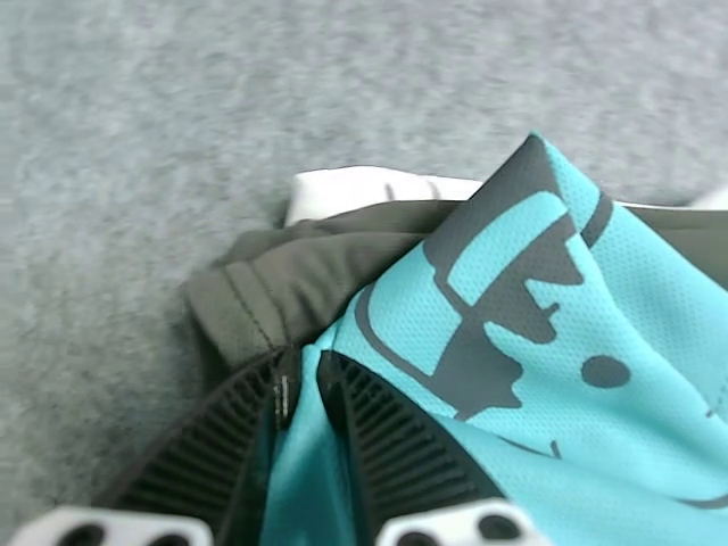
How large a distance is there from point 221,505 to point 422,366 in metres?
0.064

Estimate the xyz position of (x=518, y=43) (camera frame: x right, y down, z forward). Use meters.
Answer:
(0.053, -0.084, 0.188)

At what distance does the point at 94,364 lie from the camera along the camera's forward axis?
201mm

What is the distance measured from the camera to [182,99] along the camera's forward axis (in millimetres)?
198

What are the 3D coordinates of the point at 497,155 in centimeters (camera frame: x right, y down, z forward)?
(4.6, -4.4, 19.0)

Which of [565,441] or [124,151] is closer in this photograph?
[565,441]

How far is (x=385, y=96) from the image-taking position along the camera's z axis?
192 millimetres

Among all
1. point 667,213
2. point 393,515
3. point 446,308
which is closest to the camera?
point 393,515

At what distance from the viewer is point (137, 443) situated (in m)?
0.200

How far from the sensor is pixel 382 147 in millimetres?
192

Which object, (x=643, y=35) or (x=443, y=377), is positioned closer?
(x=443, y=377)

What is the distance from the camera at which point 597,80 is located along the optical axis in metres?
0.186

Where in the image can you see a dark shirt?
(286, 286)

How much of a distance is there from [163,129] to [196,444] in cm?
14.6

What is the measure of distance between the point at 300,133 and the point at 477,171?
6.8cm

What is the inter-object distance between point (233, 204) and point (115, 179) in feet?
0.157

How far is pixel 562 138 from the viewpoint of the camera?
0.614 ft

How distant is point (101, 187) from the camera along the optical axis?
0.201 meters

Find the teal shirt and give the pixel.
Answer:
(569,377)
